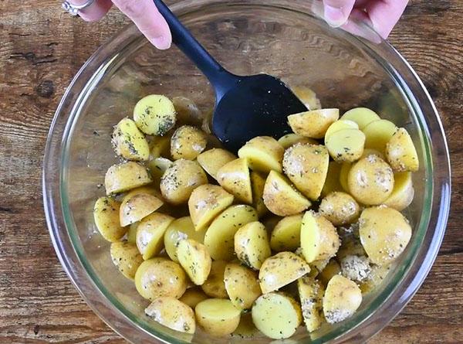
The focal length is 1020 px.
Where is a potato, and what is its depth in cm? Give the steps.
Pixel: (383, 233)
Edge pixels: (379, 206), (388, 263)
Size in pixels = sqrt((388 - 379)**2 + (263 - 206)**2) = 58 px
Physical size ~ 3.8 cm
Distance = focal length * physical size / size in pixels = 1020 * 3.8 / 58 = 66.8 cm
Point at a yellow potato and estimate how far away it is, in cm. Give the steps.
Pixel: (227, 230)
Edge pixels: (211, 256), (245, 205)
Size in pixels = sqrt((245 - 211)**2 + (256 - 205)**2) = 61 px
Physical size ~ 4.3 cm
Distance = focal length * physical size / size in pixels = 1020 * 4.3 / 61 = 71.9 cm
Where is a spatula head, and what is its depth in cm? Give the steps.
Pixel: (254, 110)
Edge pixels: (212, 129), (292, 93)
Size in pixels = sqrt((292 - 212)**2 + (129 - 93)**2) = 88 px
Physical size ~ 6.5 cm
Distance = focal length * physical size / size in pixels = 1020 * 6.5 / 88 = 75.3 cm
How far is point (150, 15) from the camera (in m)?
0.649
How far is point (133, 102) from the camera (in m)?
0.778
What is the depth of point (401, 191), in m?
0.698
